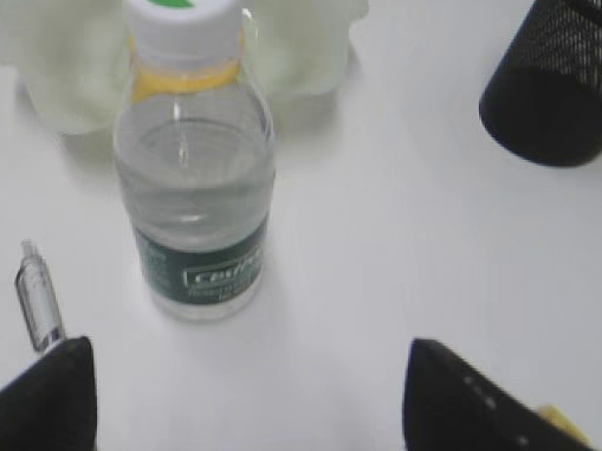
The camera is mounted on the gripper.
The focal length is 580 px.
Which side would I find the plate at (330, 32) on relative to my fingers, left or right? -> From what I can see, right.
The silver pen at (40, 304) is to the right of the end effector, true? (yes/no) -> No
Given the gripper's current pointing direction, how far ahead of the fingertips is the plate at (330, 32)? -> The plate at (330, 32) is 26.0 cm ahead.
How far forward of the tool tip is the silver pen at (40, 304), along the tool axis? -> The silver pen at (40, 304) is 14.1 cm ahead.
